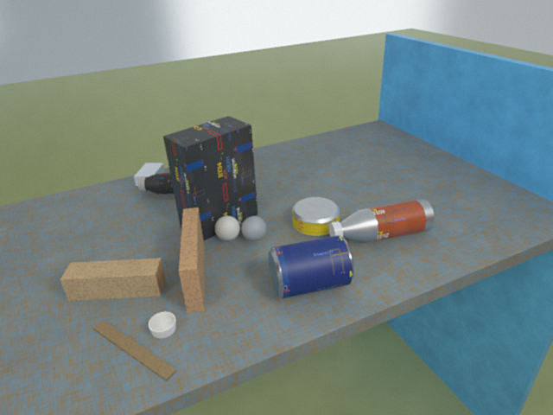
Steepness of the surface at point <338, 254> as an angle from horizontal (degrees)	35
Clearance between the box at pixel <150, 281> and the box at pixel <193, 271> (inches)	1.4
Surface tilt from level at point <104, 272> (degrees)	2
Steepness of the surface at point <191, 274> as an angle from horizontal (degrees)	90
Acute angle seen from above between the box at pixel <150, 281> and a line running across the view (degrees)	2
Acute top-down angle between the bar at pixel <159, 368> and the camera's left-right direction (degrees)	35
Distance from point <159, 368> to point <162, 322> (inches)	3.0
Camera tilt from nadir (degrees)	58
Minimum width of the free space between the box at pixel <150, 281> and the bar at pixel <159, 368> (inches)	1.8
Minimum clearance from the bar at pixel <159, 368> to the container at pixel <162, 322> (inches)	0.8
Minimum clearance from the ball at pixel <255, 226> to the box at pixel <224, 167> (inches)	1.4
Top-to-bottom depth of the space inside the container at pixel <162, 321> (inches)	0.4
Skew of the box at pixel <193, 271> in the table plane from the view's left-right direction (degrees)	82
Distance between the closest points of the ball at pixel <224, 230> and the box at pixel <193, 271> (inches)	0.9
